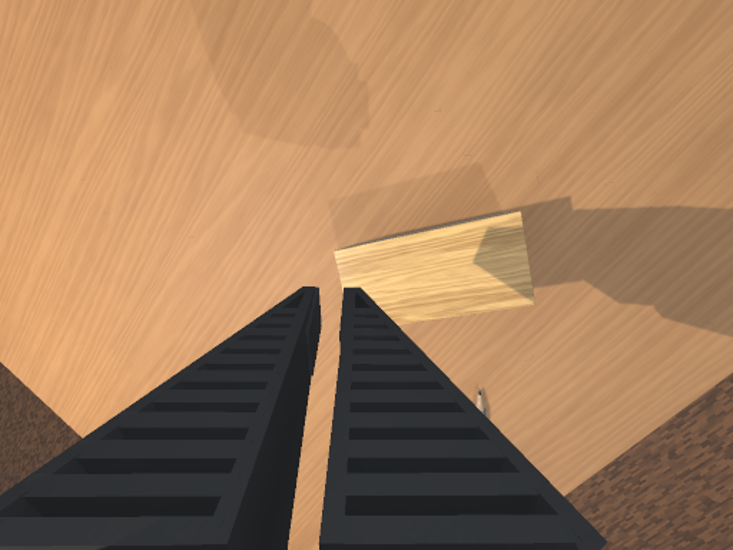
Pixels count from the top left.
camera-to-block seen at (444, 269) distance: 18.3 cm
camera-to-point at (275, 188) distance: 24.8 cm
camera-to-point at (673, 211) distance: 19.5 cm
camera-to-point at (604, 214) distance: 20.3 cm
camera-to-point at (109, 59) distance: 25.9 cm
camera-to-point at (43, 370) distance: 33.8 cm
dist the point at (275, 188) to the block seen at (444, 269): 14.7 cm
